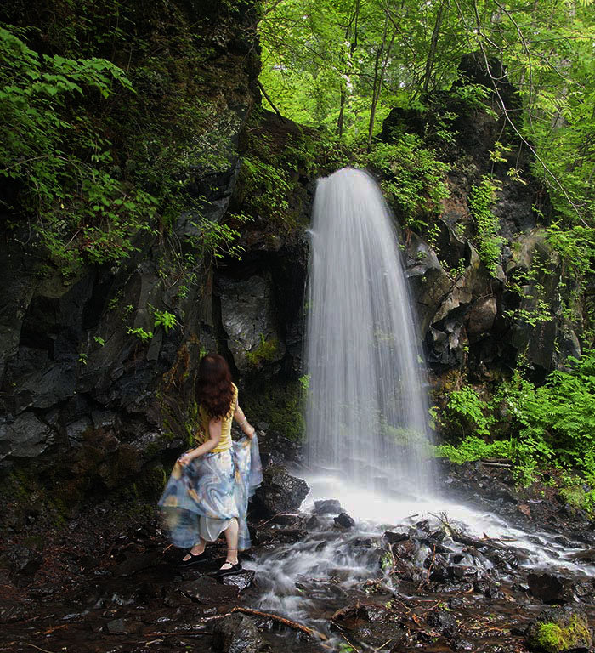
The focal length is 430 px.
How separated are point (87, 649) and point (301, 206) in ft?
24.5

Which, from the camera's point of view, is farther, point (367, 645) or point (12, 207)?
point (12, 207)

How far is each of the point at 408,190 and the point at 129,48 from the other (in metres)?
6.24

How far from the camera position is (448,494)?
7.76 m

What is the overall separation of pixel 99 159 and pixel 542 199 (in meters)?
11.6

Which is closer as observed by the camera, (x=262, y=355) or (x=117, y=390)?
(x=117, y=390)

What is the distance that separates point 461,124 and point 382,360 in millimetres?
6889

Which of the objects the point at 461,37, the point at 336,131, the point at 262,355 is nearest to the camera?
the point at 262,355

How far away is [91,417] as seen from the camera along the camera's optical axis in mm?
4863

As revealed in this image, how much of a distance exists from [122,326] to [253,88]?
16.9 ft

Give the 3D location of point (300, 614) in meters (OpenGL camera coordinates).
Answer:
(0.02, -2.42, -3.63)

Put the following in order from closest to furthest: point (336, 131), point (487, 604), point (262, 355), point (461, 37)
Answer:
point (487, 604)
point (262, 355)
point (461, 37)
point (336, 131)

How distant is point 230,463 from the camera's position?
3869mm

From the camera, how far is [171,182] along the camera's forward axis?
17.6ft

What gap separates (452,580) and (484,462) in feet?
15.3

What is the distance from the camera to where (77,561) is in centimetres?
415

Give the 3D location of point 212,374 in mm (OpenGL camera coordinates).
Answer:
(-721, -406, -3646)

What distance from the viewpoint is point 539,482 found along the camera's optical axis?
8.10m

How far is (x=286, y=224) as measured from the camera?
26.1 ft

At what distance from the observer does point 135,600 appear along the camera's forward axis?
3.49 m

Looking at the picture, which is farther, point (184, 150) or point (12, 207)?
point (184, 150)

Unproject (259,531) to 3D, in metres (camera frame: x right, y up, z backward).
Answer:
(-0.46, -2.47, -5.20)

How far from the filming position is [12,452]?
4125 mm
